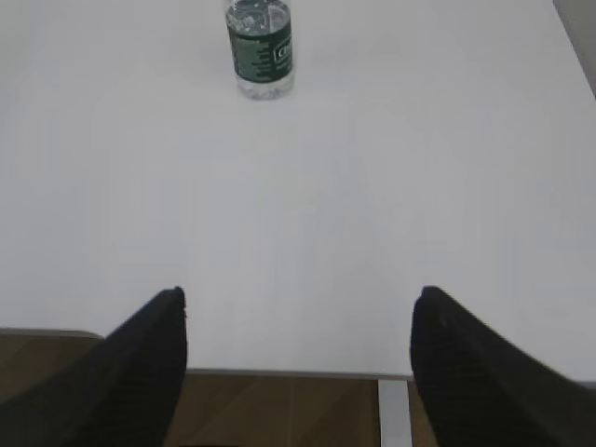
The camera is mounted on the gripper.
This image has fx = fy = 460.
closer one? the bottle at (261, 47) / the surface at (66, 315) surface at (66, 315)
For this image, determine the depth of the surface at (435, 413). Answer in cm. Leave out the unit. 10.0
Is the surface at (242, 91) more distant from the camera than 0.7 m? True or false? false
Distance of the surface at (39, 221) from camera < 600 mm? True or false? true
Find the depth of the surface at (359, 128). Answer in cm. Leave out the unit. 45.9
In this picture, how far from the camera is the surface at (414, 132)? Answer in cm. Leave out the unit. 45.3
